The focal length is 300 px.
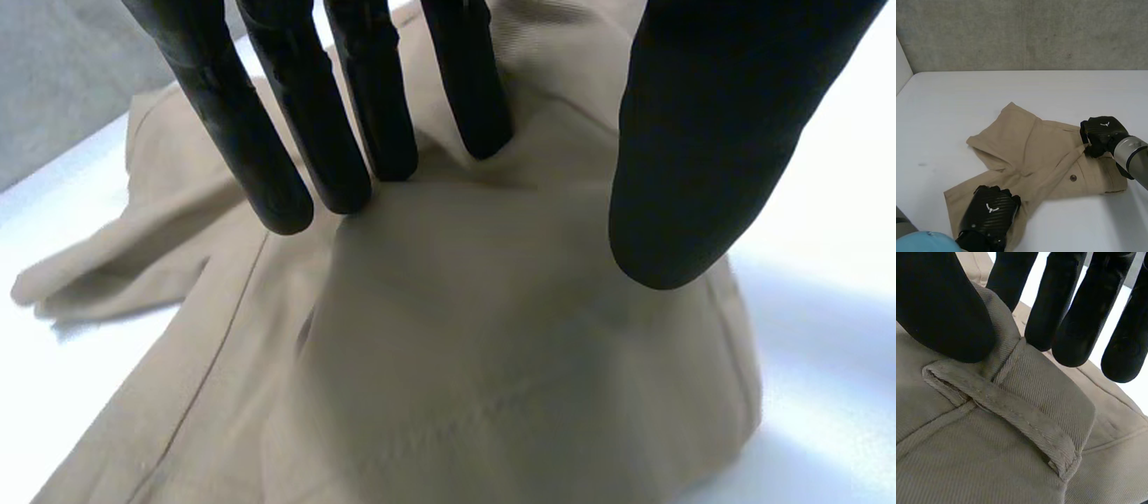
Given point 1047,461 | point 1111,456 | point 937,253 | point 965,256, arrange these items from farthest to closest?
point 965,256, point 1111,456, point 1047,461, point 937,253

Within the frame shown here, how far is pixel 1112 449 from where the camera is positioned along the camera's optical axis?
173 mm

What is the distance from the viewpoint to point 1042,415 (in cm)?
10.4

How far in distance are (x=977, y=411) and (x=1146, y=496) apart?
0.308 ft

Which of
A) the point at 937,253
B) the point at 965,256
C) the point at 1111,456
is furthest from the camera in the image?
the point at 965,256

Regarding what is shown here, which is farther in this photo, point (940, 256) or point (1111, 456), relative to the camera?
point (1111, 456)

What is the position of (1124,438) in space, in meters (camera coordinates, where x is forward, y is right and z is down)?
(0.182, 0.062, 0.037)

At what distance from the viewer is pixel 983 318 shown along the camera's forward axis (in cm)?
8.9

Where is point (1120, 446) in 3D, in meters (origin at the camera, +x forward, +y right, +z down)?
(0.176, 0.057, 0.040)

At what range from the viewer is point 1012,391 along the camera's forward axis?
0.104m

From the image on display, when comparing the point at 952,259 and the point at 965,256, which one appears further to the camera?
the point at 965,256

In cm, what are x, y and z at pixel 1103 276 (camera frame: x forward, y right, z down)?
(11.7, 3.2, -4.0)

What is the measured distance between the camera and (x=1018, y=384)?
10.5 cm

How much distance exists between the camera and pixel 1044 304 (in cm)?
13.7

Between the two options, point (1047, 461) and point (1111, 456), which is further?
point (1111, 456)

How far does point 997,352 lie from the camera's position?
104mm

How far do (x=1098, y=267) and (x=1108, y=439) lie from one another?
0.343 ft

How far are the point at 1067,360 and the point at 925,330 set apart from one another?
0.203 feet

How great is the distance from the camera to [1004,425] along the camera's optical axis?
0.105 metres

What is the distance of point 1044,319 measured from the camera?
0.138m

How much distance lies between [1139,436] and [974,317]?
0.140 meters
